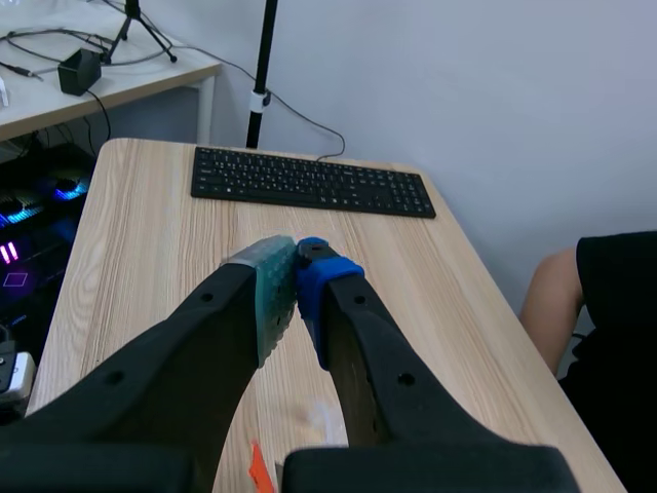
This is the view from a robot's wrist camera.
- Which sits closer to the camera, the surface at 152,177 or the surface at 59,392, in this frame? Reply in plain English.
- That would be the surface at 59,392.
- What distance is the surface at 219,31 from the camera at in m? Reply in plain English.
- It's 0.935 metres away.
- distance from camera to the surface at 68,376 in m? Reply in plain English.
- The camera is 0.378 metres from the surface at 68,376.
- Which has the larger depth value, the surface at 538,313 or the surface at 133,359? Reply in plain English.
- Looks like the surface at 538,313.
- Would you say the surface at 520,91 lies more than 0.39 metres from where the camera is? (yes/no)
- yes
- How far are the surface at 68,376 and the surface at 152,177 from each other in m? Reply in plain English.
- I'd say 0.325 metres.
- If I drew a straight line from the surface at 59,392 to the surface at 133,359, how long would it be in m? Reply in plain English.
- I'd say 0.389 metres.
